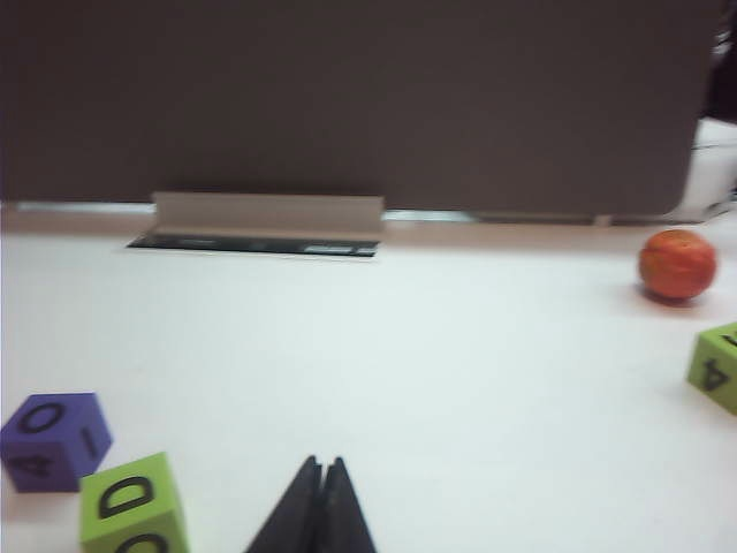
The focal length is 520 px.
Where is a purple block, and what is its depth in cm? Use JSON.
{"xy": [51, 439], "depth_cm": 35.6}
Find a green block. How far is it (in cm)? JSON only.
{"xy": [130, 506], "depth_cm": 30.7}
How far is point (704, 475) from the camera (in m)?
0.37
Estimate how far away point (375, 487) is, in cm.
37.1
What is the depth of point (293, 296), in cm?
62.1
